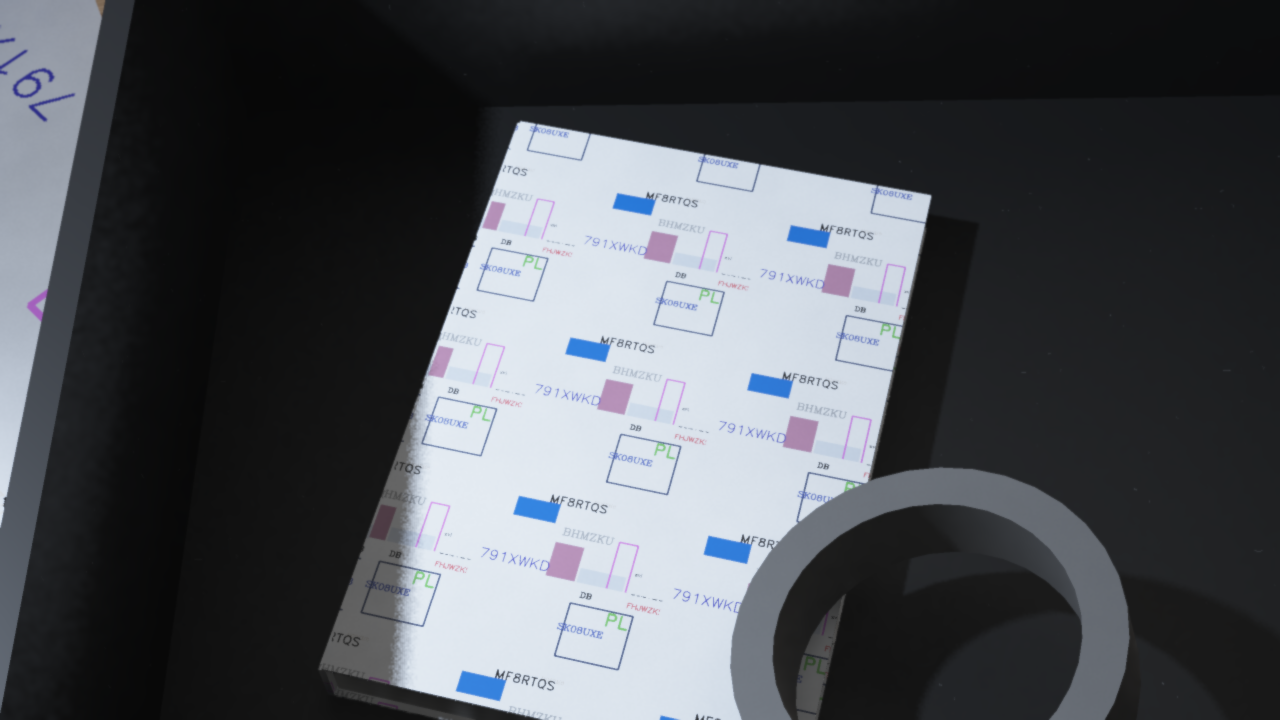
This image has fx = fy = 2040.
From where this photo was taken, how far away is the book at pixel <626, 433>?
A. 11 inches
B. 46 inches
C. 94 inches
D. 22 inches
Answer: D
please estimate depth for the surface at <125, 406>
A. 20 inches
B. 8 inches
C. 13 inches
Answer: A
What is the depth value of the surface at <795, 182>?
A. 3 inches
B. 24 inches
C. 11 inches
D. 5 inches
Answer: B
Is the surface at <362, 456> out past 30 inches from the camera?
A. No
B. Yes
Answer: A
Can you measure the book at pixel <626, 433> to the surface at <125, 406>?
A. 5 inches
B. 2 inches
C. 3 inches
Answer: A
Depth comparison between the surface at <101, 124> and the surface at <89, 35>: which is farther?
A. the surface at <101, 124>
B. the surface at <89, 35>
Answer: B
